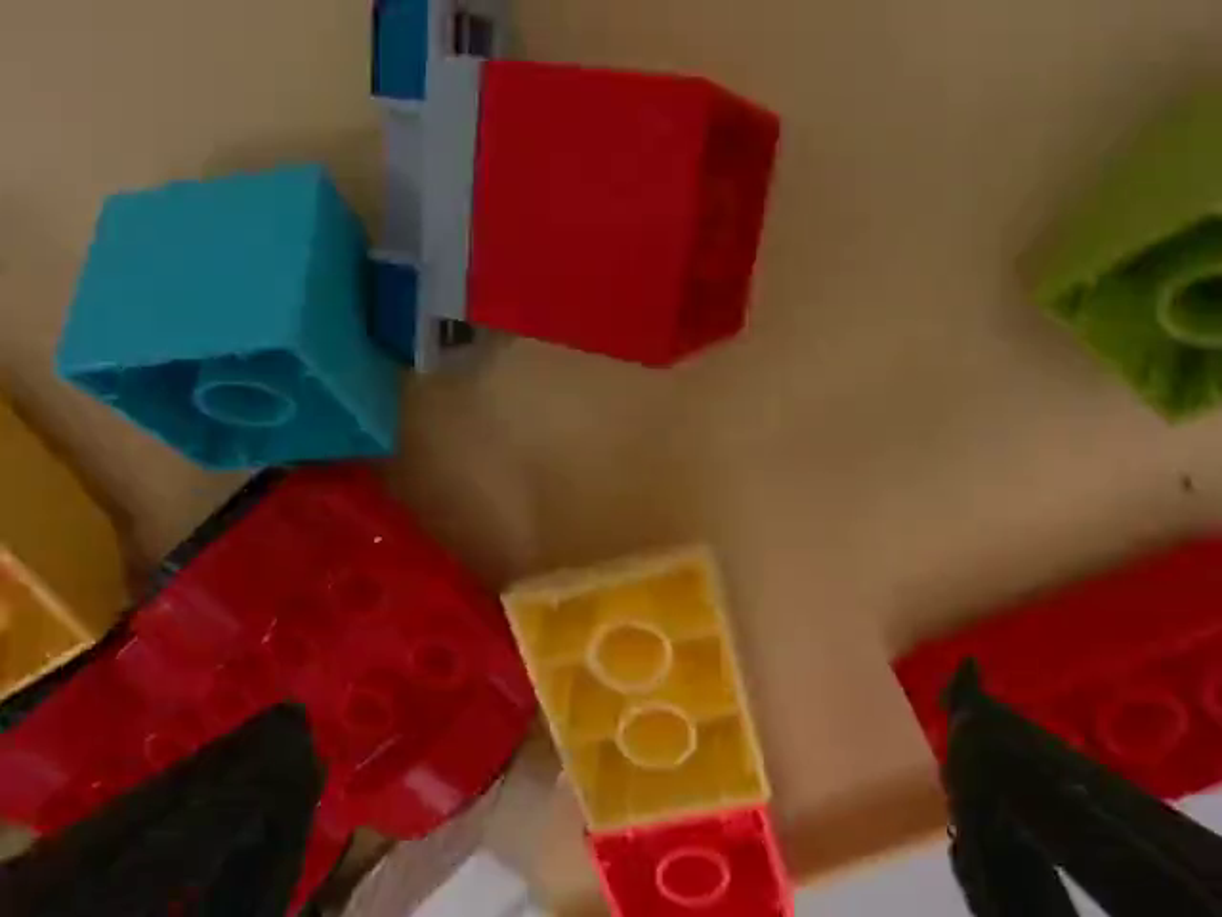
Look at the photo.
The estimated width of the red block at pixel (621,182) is 1.6 inches.
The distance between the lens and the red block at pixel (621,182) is 3.4 inches.
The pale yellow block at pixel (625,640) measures 1.2 inches across.
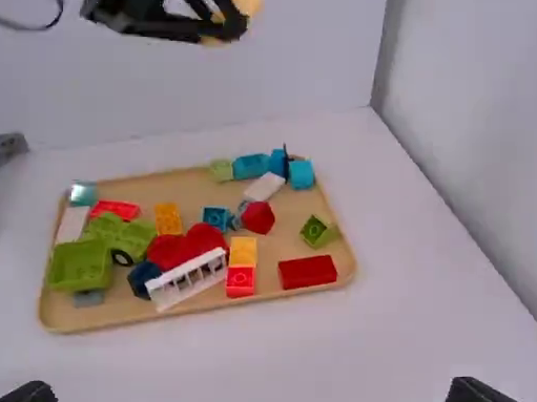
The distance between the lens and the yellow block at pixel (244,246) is 20.0 inches.
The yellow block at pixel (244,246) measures 1.3 inches across.
